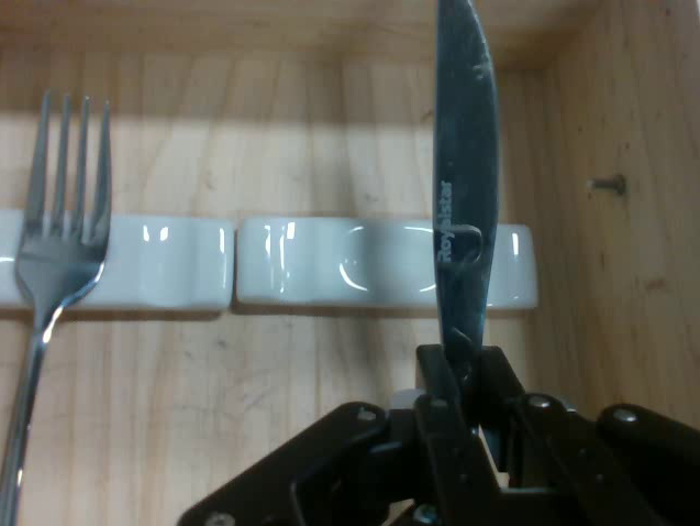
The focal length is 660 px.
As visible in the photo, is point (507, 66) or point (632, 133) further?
point (507, 66)

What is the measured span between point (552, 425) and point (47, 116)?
0.212 metres

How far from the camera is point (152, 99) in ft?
0.853

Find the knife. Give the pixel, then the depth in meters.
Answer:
[464,197], 0.175 meters

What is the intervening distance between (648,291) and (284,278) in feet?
0.410

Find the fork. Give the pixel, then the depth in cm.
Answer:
[58, 252], 22.6 cm

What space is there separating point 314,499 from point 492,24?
0.206 m

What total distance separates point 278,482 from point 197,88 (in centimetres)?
19.4

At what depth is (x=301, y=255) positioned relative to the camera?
24.4cm

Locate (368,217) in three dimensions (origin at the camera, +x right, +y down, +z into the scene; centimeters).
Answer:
(0.7, -1.8, 26.4)

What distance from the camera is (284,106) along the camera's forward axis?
269 millimetres

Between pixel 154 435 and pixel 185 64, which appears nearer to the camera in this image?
pixel 154 435

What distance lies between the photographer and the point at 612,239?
0.242 meters

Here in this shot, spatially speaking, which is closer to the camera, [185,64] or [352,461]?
[352,461]

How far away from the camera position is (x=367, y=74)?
28.0 centimetres

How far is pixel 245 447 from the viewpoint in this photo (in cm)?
23.4

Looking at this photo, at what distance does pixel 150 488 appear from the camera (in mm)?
225

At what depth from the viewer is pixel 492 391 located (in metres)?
0.157

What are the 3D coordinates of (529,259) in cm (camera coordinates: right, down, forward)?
(7.0, -0.2, 26.2)
